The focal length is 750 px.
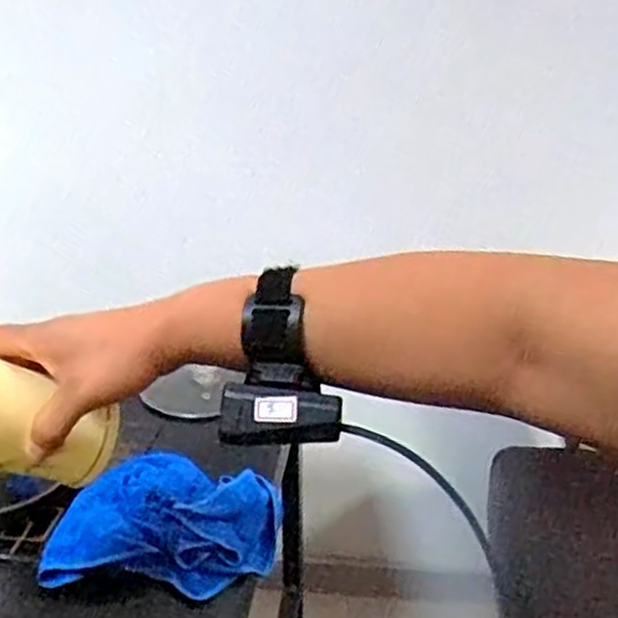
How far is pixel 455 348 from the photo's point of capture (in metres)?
0.40

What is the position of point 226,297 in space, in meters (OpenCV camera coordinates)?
(-0.050, -0.007, 0.450)

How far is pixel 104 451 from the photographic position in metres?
0.50

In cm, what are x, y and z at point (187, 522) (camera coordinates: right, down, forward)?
(-10.7, 18.8, 66.0)

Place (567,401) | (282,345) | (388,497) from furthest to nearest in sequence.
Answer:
(388,497)
(282,345)
(567,401)

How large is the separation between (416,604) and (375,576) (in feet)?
0.28

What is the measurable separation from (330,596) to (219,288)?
98.6 cm

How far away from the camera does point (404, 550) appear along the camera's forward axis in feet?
4.22

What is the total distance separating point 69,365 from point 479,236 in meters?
0.65

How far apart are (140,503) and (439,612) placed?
2.608 feet

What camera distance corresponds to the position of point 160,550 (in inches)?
25.25

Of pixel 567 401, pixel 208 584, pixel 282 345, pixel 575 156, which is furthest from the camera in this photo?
pixel 575 156

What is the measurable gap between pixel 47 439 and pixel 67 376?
0.04 meters

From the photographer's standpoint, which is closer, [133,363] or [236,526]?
[133,363]

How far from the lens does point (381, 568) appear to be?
1.31m

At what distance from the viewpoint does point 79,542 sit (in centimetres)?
64.6

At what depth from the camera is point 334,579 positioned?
1305mm

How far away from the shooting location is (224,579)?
63.0 cm

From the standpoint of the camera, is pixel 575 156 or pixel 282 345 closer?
pixel 282 345

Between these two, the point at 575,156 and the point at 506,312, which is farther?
the point at 575,156

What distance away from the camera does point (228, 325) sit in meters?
0.45

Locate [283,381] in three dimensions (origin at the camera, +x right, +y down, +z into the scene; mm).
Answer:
(-15, 43, 438)

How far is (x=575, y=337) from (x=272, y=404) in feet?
0.57
